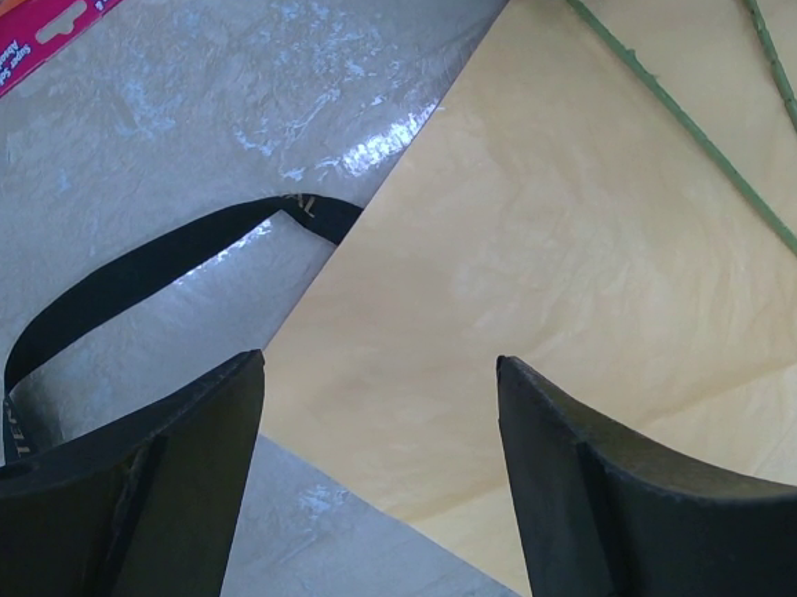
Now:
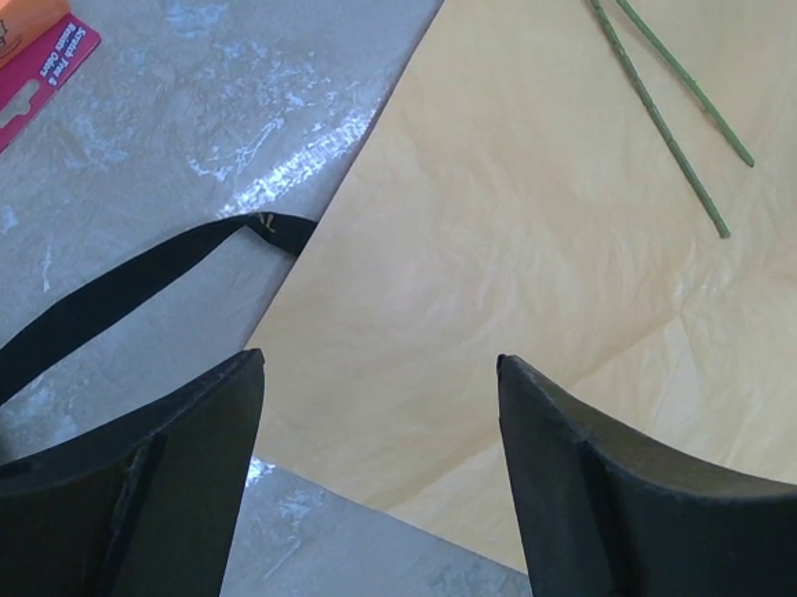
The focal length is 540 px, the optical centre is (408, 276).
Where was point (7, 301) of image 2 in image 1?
[57, 262]
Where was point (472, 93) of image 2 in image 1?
[568, 66]
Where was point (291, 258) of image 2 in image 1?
[331, 247]
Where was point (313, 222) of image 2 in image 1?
[359, 209]
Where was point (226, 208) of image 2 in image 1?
[270, 186]
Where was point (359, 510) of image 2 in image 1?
[380, 517]
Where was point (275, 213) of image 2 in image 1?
[318, 195]
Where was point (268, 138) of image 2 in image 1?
[321, 111]
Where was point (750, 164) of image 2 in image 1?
out of view
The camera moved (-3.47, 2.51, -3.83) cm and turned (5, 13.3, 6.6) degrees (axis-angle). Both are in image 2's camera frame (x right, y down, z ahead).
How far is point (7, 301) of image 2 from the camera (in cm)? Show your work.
In image 1: (57, 262)
Lens distortion: small
Corrected for the turn = (57, 262) rotated by (-5, -13.3, -6.6) degrees = (-156, 369)
Disparity in x = -156 - 7 = -163 px
Pixels from centre = -156 - 408 = -564 px
Depth = (focal length * move right - pixels from centre * move ahead) / disparity = (540 * (-3.47) - (-564) * (-3.83)) / (-163) = (-1873.8 - 2160.12) / (-163) = -4033.92 / (-163) = 24.7 cm
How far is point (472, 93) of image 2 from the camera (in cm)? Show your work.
In image 1: (568, 66)
Lens distortion: small
Corrected for the turn = (568, 66) rotated by (-5, -13.3, -6.6) degrees = (415, 116)
Disparity in x = 415 - 472 = -57 px
Pixels from centre = 415 - 408 = 7 px
Depth = (focal length * move right - pixels from centre * move ahead) / disparity = (540 * (-3.47) - 7 * (-3.83)) / (-57) = (-1873.8 - (-26.81)) / (-57) = -1846.99 / (-57) = 32.4 cm
